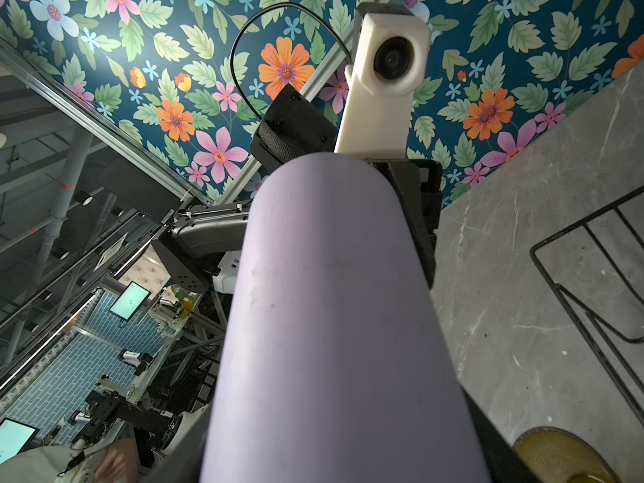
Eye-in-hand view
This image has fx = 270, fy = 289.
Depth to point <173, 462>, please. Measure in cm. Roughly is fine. Roughly 6 centimetres.
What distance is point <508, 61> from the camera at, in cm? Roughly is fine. Roughly 50 centimetres.
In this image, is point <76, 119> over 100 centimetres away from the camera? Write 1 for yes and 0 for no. 0
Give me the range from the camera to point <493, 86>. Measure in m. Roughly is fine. Roughly 0.53 metres.
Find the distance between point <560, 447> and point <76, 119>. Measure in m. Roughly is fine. Roughly 1.00 metres.
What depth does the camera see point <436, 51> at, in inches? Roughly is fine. Roughly 20 inches.
